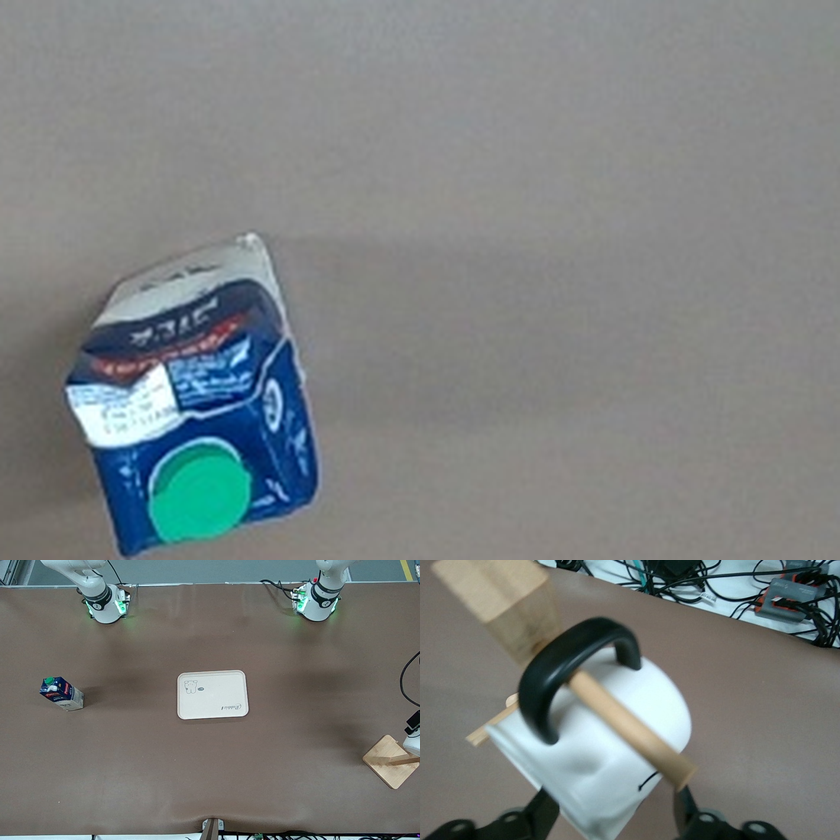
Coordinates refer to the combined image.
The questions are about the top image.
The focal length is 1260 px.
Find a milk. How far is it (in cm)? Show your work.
Position in the image: (190, 438)
Opposite edges: (83, 430), (301, 365)
Size in the image = √((301 − 83)² + (430 − 365)²) = 227 px
Actual size ≈ 8.0 cm
Distance = focal length × actual size ÷ size in the image = 1260 × 8.0 ÷ 227 = 44.4 cm
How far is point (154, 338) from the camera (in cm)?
46.8
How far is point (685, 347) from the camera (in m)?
0.613
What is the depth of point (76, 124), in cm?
57.0
